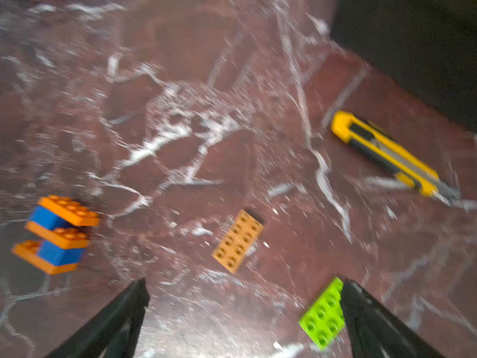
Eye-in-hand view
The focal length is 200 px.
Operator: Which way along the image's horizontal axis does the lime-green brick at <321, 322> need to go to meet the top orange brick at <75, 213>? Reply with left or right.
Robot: left
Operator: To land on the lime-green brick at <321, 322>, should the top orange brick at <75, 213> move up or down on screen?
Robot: down
